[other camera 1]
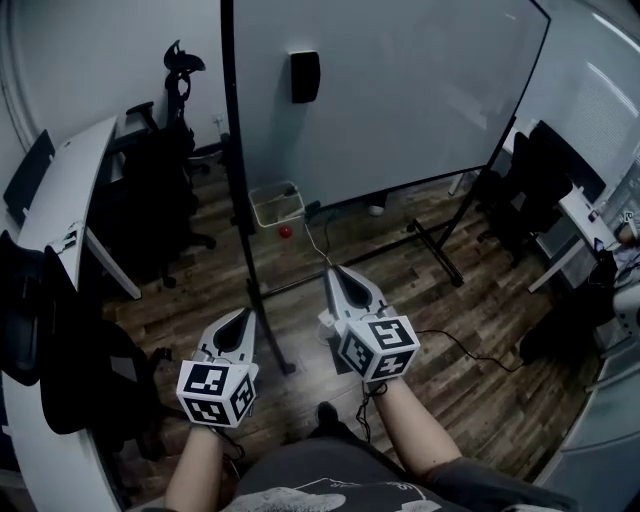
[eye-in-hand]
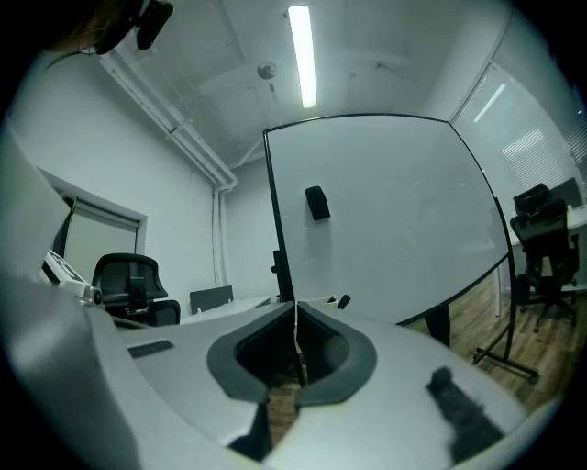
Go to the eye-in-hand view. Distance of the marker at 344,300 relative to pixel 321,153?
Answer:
50.9 cm.
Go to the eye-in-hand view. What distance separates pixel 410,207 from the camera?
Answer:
40.0 cm.
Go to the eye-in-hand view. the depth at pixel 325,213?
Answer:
41.0 cm.
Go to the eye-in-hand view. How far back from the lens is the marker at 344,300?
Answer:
27.9 cm.
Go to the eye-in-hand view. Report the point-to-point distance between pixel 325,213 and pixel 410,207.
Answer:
31.4 cm.
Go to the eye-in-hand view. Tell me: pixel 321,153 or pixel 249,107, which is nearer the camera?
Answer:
Pixel 321,153.
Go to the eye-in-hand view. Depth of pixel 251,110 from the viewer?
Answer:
185.6 cm.
